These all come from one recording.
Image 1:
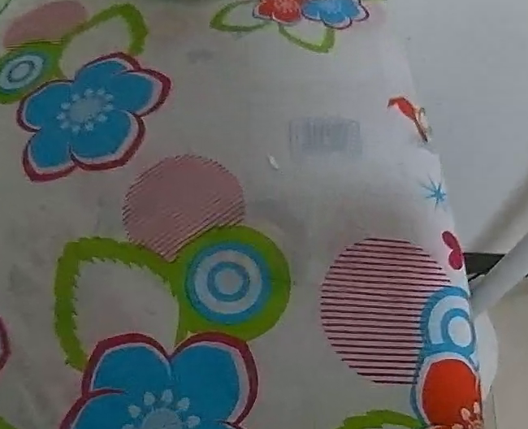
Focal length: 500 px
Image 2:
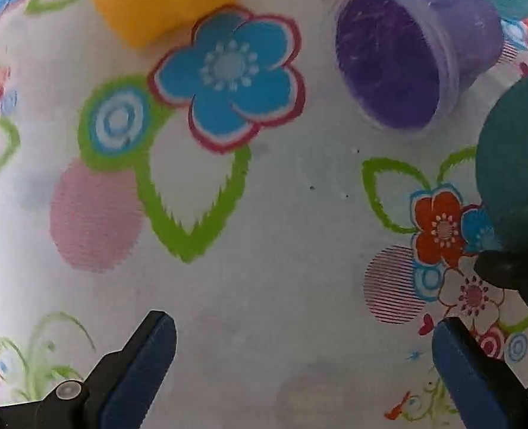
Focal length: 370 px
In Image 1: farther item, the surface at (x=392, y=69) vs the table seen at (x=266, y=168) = the surface at (x=392, y=69)
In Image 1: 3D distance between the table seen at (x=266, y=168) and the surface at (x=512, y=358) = 93 centimeters
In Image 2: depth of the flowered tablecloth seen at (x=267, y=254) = 17 centimeters
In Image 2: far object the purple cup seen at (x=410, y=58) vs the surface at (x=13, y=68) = the surface at (x=13, y=68)
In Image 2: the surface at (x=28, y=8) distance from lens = 21 centimeters
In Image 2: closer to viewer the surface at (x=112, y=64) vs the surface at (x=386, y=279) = the surface at (x=386, y=279)
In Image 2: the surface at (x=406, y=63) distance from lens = 15 centimeters
